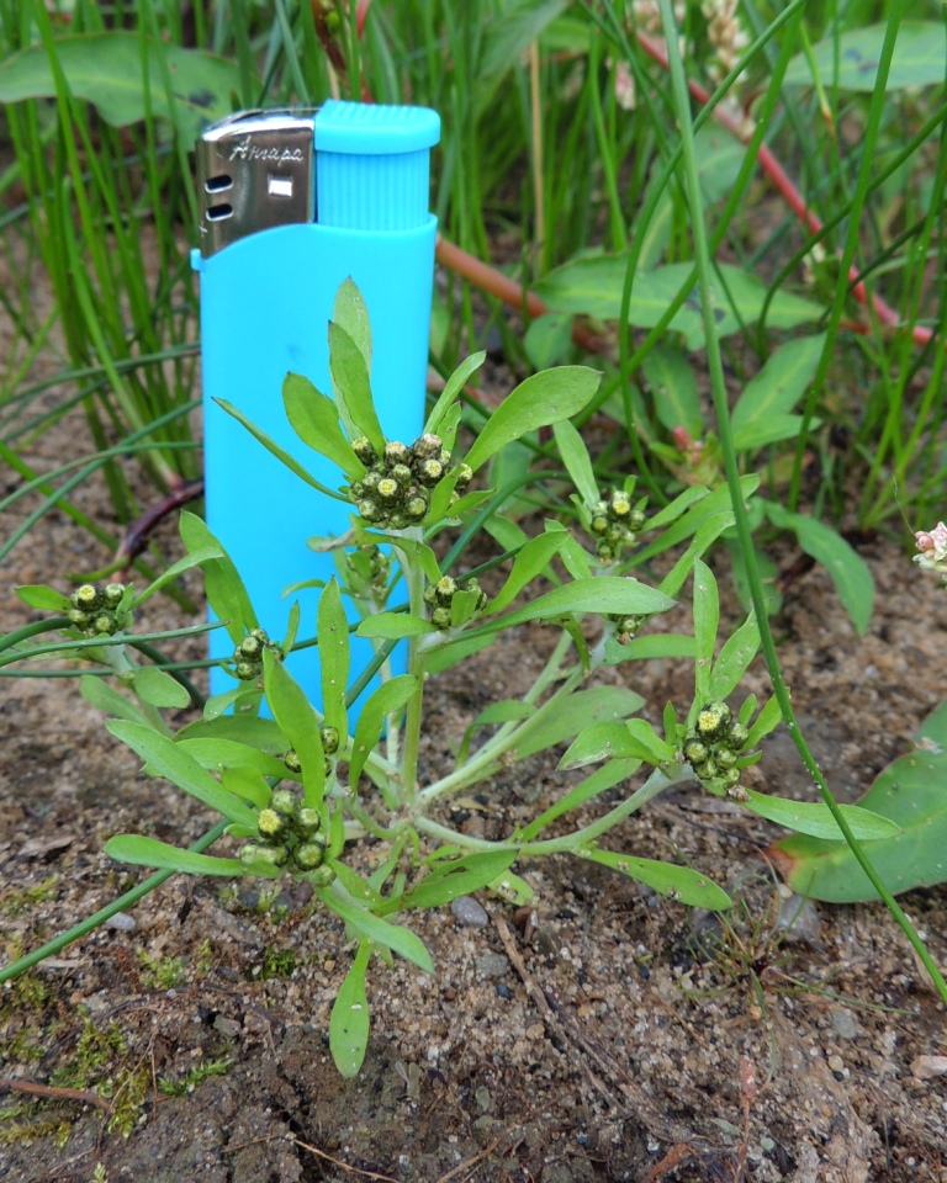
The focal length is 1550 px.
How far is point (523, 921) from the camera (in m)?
0.20
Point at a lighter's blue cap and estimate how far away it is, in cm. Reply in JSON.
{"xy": [374, 165], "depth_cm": 19.6}
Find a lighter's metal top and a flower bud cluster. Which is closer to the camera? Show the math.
Lighter's metal top: at (254, 175), depth ≈ 19.7 cm
Flower bud cluster: at (401, 479), depth ≈ 17.0 cm
Compare the depths: 17.0 < 19.7
Closer: flower bud cluster
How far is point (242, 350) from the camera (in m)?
0.21
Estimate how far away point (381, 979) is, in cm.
19.6
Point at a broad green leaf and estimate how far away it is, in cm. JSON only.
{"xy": [660, 291], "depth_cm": 25.0}
